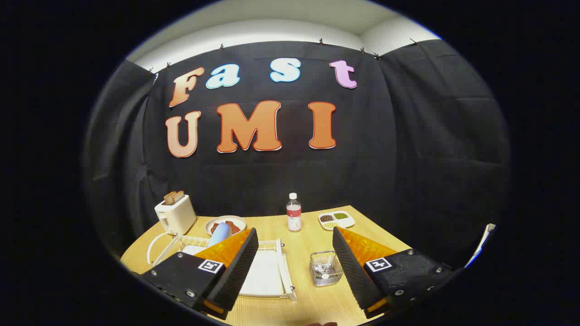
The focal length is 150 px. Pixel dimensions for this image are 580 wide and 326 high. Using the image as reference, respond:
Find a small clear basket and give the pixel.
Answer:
(325,268)

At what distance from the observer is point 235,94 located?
71.2cm

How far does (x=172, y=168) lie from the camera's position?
2.342ft

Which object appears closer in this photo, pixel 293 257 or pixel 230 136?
pixel 293 257

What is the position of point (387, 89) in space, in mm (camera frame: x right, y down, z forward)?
(658, -590, 735)

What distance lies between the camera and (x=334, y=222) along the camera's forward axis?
58.2 cm

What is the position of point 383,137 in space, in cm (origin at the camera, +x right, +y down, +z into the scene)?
(58.7, -19.0, 79.7)

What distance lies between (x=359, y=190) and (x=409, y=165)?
1.232 ft

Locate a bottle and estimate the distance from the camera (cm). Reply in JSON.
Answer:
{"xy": [293, 212], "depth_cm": 53.8}

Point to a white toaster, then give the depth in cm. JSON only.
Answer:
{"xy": [175, 216], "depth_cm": 42.7}

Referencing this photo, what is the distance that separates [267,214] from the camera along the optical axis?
796 mm

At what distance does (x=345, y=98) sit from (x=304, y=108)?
279 millimetres

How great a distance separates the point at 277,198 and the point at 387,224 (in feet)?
2.798

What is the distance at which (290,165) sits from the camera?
2.572ft

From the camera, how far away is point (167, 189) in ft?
2.357

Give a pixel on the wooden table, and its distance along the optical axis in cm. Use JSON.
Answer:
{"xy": [299, 254], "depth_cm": 40.7}

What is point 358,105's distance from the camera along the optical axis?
788 mm

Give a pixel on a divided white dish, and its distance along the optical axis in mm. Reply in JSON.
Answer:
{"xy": [336, 219], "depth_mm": 612}

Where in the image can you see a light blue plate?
(219, 233)

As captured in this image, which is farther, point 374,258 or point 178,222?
point 178,222

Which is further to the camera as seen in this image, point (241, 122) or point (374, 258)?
point (241, 122)

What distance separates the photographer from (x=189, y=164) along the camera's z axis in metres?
0.728

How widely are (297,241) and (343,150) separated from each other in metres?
0.596
